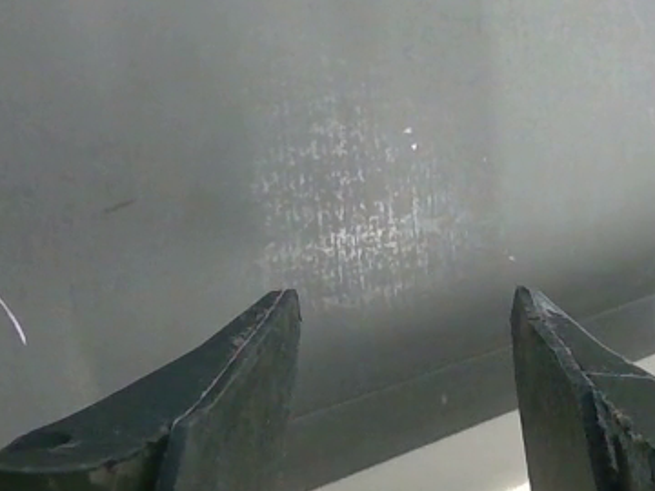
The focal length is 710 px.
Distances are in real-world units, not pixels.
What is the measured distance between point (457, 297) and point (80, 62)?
128 mm

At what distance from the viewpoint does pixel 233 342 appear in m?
0.116

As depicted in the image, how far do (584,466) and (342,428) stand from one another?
135 mm

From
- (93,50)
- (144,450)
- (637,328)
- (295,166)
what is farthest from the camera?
(637,328)

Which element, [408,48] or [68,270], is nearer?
[68,270]

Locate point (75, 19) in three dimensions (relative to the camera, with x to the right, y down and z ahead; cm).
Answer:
(-5.8, -5.2, 16.7)

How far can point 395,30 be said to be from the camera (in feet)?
0.652

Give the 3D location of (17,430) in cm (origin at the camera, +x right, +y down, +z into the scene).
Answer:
(-7.4, 4.4, 18.1)

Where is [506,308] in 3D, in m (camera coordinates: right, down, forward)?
(0.060, 0.021, 0.234)

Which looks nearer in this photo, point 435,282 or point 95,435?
point 95,435

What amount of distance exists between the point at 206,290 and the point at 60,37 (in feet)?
0.233

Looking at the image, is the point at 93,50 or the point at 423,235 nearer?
the point at 93,50

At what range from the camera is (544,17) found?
0.218 meters

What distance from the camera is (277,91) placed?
0.189 meters

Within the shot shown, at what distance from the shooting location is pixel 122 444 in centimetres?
7.6

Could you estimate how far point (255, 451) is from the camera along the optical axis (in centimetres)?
11.2

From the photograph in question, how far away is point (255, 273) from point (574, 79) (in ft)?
0.403

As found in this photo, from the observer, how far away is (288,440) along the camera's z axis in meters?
0.209

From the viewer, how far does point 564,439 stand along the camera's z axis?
9.8cm

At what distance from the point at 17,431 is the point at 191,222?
65 millimetres

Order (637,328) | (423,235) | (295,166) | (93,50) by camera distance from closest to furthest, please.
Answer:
(93,50) → (295,166) → (423,235) → (637,328)

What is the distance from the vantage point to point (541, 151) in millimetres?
227

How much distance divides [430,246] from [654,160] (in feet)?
0.322
